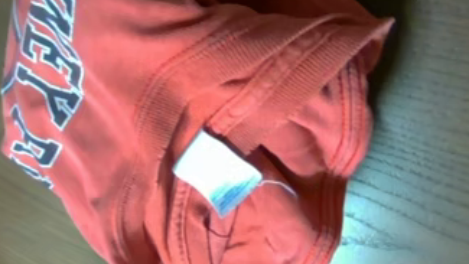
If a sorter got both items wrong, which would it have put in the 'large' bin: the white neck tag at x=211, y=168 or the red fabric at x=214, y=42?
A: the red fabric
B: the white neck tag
B

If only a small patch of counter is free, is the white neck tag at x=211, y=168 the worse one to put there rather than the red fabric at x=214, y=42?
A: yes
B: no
B

